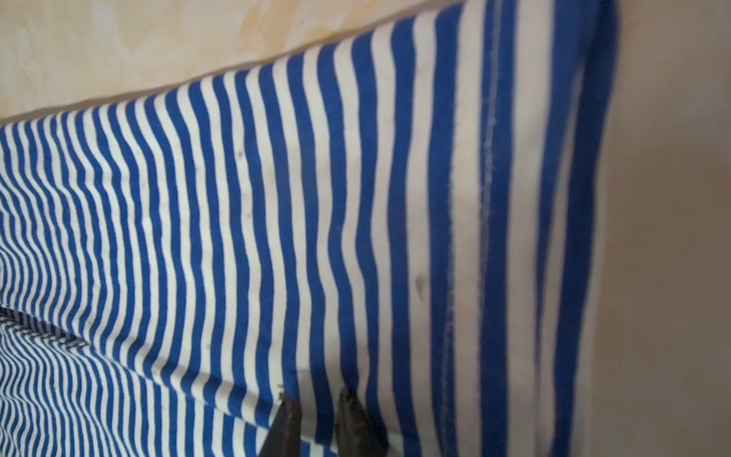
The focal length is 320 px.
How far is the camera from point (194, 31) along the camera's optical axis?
9.7 centimetres

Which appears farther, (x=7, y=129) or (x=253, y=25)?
(x=7, y=129)

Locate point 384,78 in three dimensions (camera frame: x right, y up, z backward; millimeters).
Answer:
(4, 32, -76)

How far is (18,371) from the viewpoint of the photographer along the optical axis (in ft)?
0.566

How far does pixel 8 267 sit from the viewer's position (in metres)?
0.151

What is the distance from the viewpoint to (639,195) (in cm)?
7.0

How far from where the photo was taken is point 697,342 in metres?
0.071

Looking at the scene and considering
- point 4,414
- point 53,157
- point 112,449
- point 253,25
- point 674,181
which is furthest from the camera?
point 4,414

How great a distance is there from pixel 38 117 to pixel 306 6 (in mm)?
148

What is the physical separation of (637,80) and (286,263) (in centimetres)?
8.6

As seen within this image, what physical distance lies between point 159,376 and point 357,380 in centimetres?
8.5

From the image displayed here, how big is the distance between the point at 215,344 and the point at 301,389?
3.6 cm

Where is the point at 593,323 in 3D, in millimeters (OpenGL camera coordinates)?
(46, -19, -75)

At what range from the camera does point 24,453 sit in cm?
17.7

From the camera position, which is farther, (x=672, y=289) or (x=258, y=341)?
(x=258, y=341)

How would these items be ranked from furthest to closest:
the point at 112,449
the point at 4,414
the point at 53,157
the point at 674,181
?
1. the point at 4,414
2. the point at 112,449
3. the point at 53,157
4. the point at 674,181

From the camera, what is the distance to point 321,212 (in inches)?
3.47

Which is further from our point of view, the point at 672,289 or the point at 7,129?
the point at 7,129

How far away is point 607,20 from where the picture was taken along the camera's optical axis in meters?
0.066

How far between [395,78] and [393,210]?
0.029m

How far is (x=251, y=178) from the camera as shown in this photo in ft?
0.305

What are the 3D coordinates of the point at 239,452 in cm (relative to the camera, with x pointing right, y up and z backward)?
(-4.7, -7.7, -11.3)

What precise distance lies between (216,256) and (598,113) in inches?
4.07
